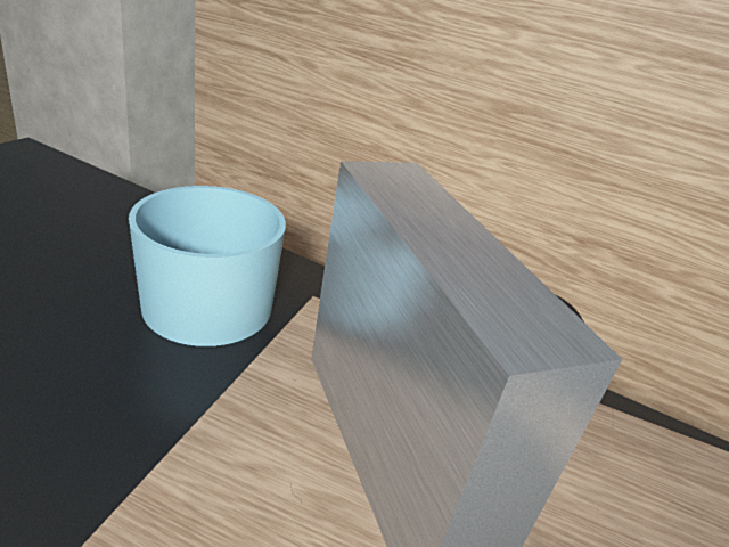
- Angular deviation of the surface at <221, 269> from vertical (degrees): 3
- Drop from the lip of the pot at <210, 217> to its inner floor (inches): 3.3
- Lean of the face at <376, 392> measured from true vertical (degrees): 0
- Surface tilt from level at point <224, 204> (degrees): 87
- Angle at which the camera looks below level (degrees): 32
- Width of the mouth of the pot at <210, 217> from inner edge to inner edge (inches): 4.6
